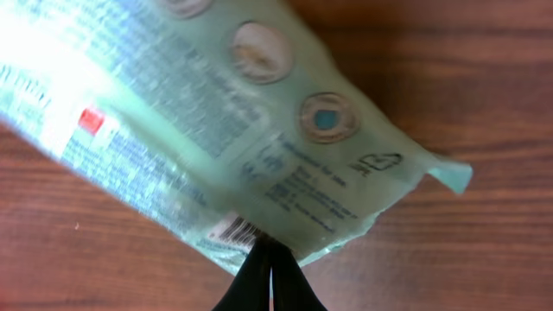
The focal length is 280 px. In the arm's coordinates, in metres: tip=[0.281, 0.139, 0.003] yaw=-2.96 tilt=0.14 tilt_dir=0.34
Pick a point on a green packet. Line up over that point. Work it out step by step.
Green packet: pixel (183, 96)
Where the gripper would land: (277, 235)
Error right in the image ≈ -0.021 m
Error up in the image ≈ 0.055 m
Image right, in the arm's axes = (cos(yaw), sin(yaw)) = (cos(-2.96), sin(-2.96)) = (-0.984, -0.181)
Image up, in the arm's axes = (-sin(yaw), cos(yaw)) = (0.181, -0.984)
Move = error right × image right + error up × image up = -0.021 × (-0.984, -0.181) + 0.055 × (0.181, -0.984) = (0.031, -0.050) m
Target = tip + move = (0.281, 0.139) + (0.031, -0.050) = (0.312, 0.089) m
Distance to move = √(0.031² + (-0.050)²) = 0.059 m
Already lined up (within 0.02 m)? 0.059 ≥ 0.02, so no
